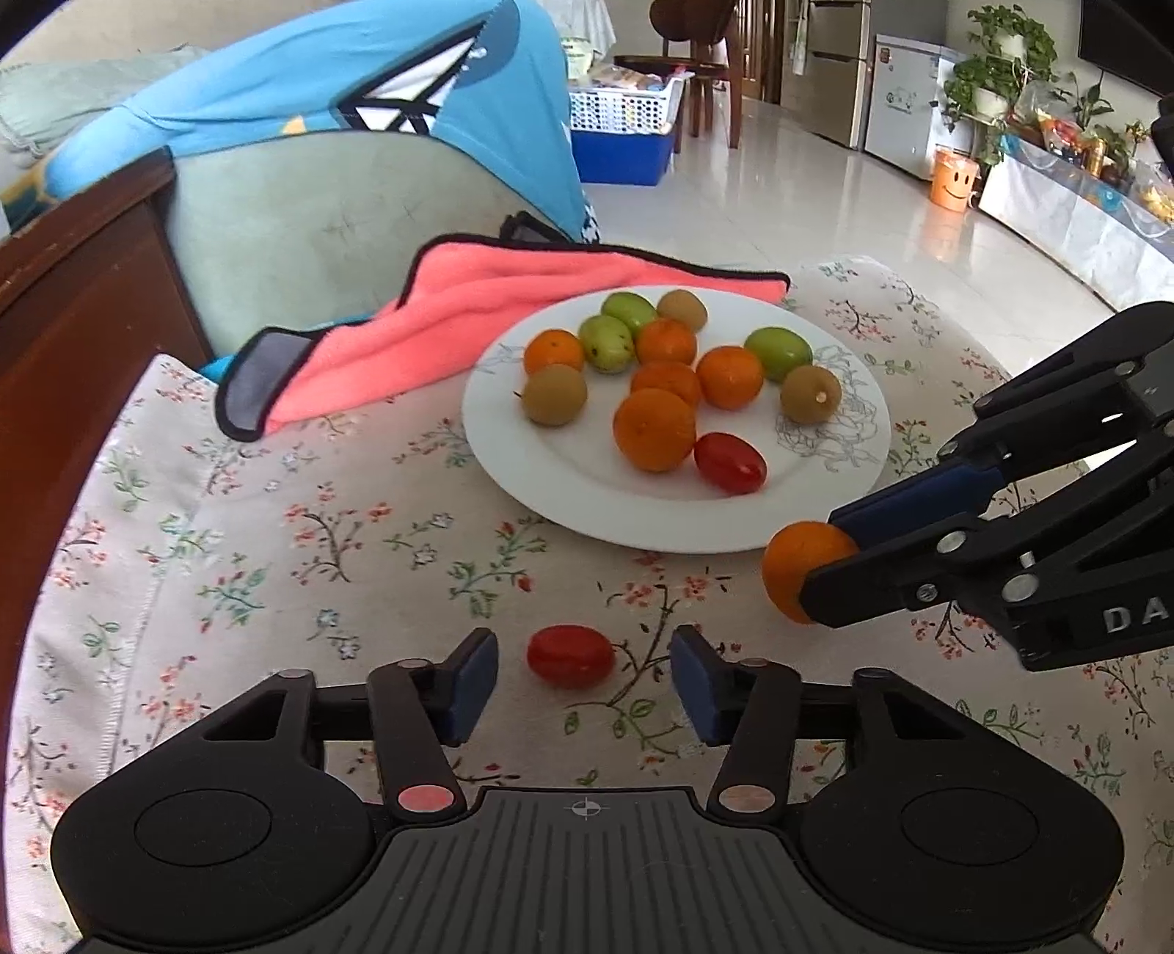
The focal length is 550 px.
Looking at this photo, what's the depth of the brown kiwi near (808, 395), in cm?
around 22.7 centimeters
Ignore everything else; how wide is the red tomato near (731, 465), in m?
around 0.021 meters
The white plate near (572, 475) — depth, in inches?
around 8.7 inches
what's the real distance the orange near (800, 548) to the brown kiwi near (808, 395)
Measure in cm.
around 10.4 centimeters
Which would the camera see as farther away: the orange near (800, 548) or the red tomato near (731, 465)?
the red tomato
